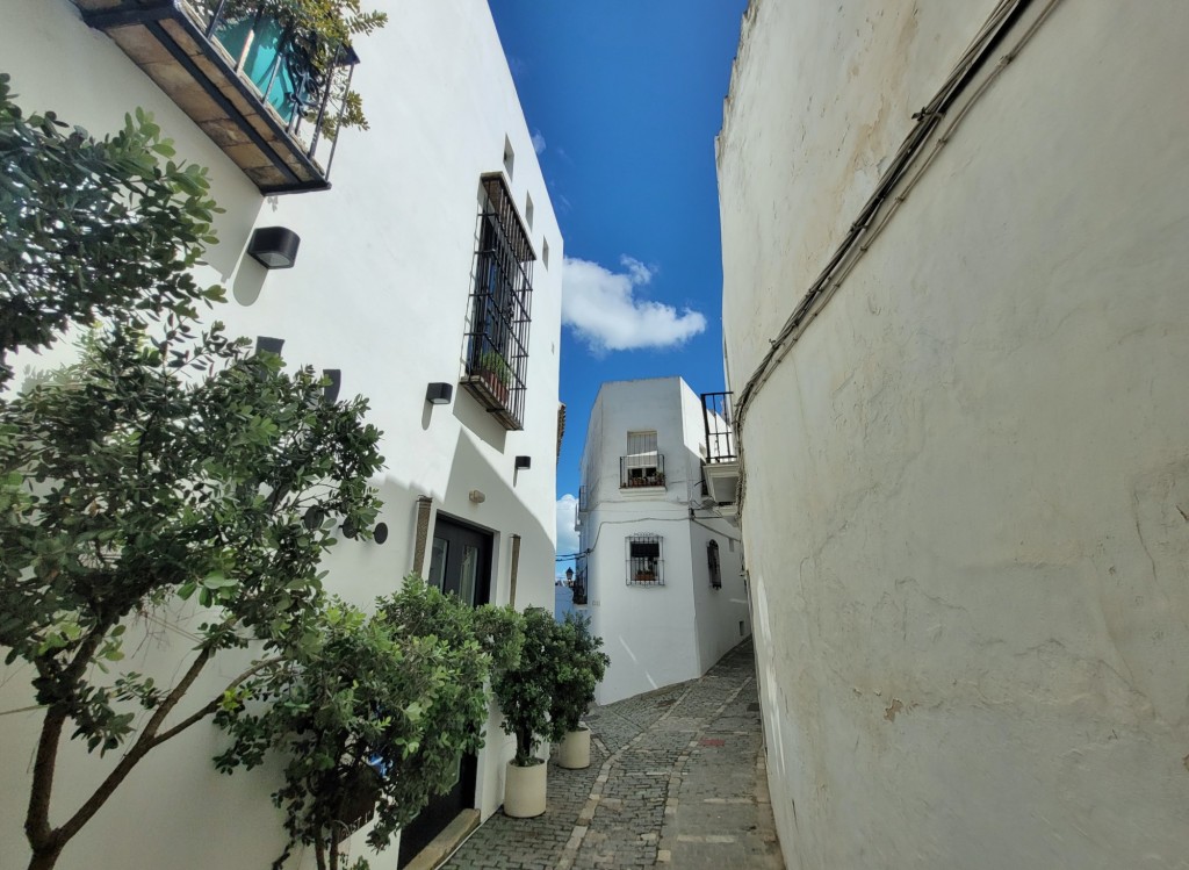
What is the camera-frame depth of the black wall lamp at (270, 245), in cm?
269.3
